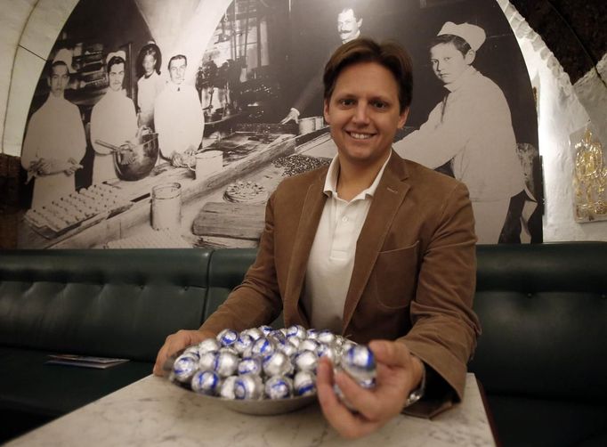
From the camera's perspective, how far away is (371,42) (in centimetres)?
107

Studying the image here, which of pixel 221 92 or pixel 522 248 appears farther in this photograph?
pixel 221 92

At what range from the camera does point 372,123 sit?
3.47ft

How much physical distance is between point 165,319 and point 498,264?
1.54 m

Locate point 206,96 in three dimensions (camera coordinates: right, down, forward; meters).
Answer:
(-0.54, -0.71, 2.15)

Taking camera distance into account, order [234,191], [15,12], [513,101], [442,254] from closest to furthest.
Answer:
[442,254]
[513,101]
[234,191]
[15,12]

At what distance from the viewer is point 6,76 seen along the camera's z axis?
104 inches

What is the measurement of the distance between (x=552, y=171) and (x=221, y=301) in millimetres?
1749

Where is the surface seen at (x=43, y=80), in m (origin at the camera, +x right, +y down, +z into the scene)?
(-1.73, -0.95, 2.56)

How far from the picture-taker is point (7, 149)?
2.66m

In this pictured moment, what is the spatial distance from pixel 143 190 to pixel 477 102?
5.99ft

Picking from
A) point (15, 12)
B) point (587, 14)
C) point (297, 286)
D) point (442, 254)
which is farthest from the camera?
point (15, 12)

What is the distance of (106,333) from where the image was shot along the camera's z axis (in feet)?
6.63

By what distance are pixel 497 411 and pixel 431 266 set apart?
73cm

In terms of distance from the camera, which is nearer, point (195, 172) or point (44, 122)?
point (195, 172)

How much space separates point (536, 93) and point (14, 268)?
3.06 metres

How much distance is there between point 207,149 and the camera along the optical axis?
7.02 feet

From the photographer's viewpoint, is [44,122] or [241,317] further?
[44,122]

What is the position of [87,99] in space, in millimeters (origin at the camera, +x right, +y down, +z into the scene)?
(-1365, -785, 2439)

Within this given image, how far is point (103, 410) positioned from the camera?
0.67 m

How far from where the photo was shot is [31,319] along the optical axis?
7.29 ft

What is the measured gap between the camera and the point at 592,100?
1.55 meters

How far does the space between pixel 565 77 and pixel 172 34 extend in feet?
6.77
